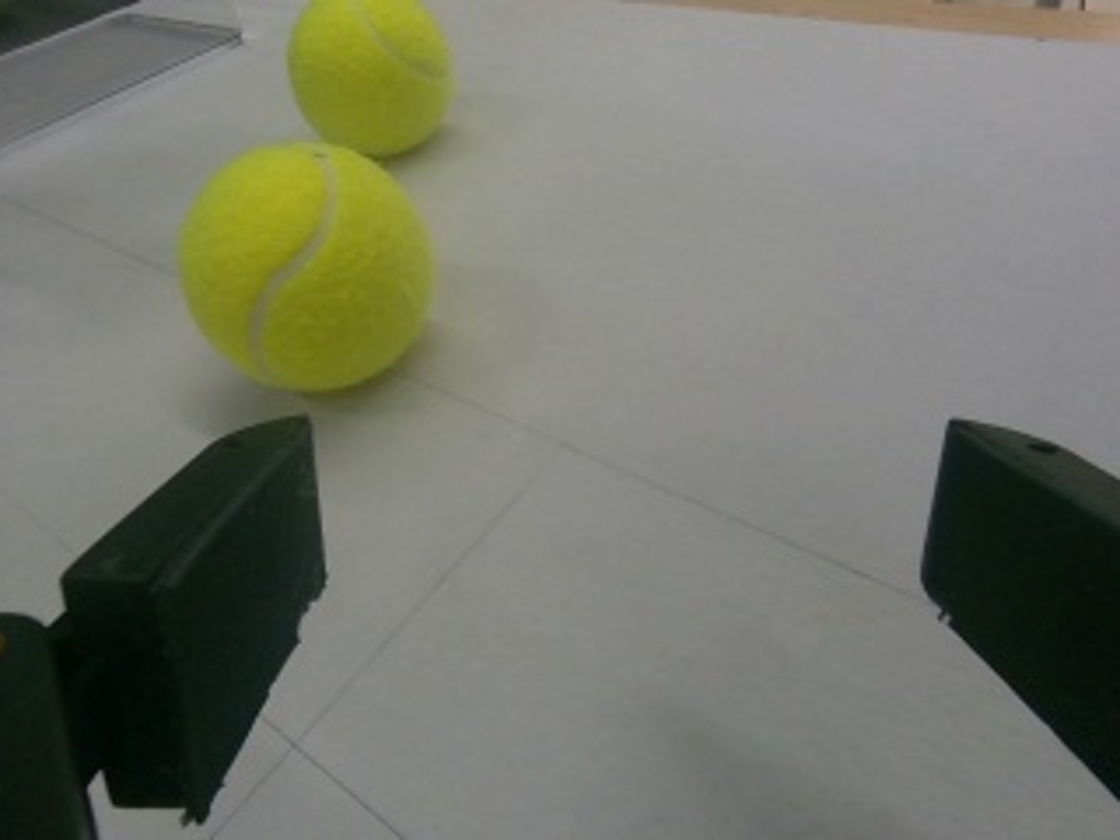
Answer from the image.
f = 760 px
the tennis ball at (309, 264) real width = 0.062 m
